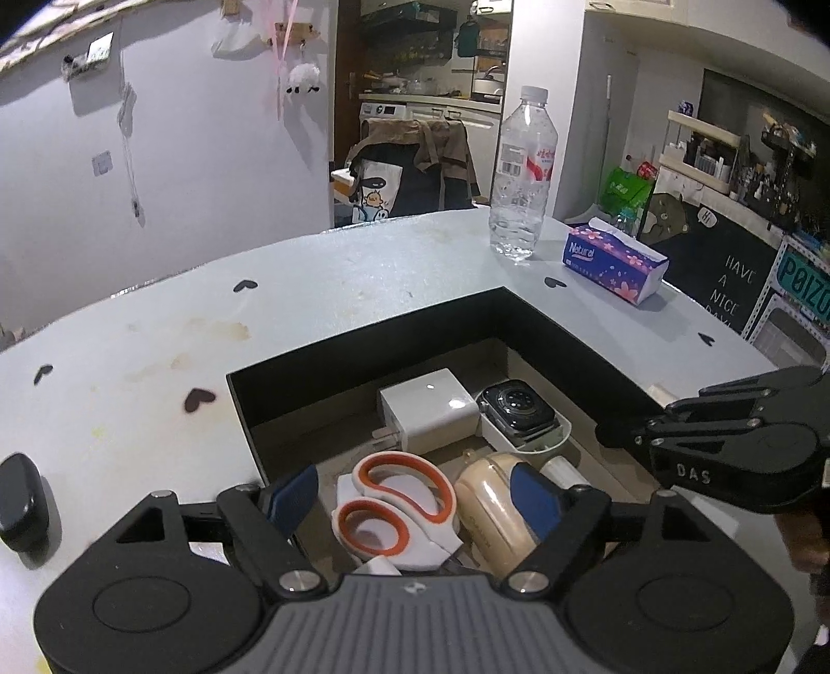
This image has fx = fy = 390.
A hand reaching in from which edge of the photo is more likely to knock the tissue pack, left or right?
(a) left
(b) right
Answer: b
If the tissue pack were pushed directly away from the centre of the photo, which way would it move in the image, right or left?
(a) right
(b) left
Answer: a
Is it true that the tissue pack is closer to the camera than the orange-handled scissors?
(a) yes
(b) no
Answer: b
